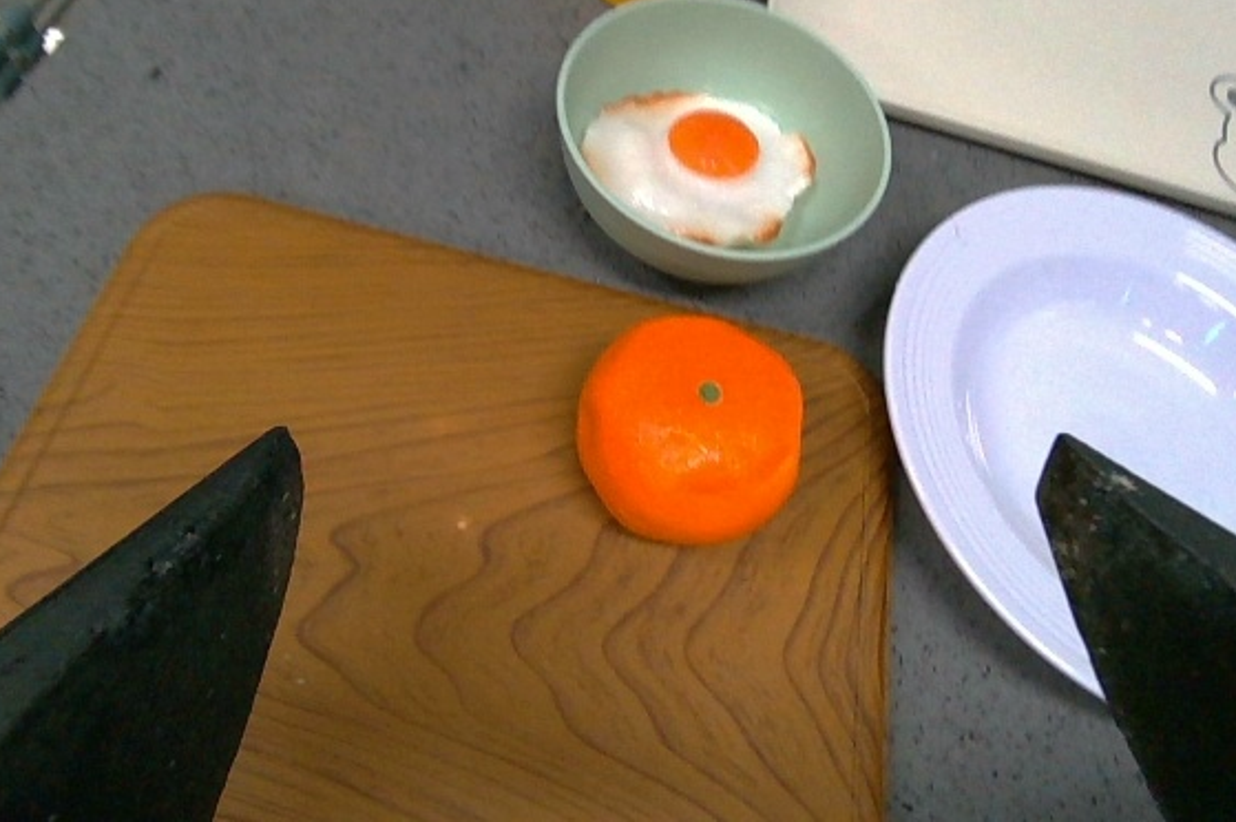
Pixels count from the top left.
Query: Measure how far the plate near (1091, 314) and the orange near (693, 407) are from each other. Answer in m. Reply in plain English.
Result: Roughly 0.222 metres.
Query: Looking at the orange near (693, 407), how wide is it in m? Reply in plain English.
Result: Looks like 0.070 metres.
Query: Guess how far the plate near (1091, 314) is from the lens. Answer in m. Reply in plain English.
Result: Roughly 0.380 metres from the viewpoint.
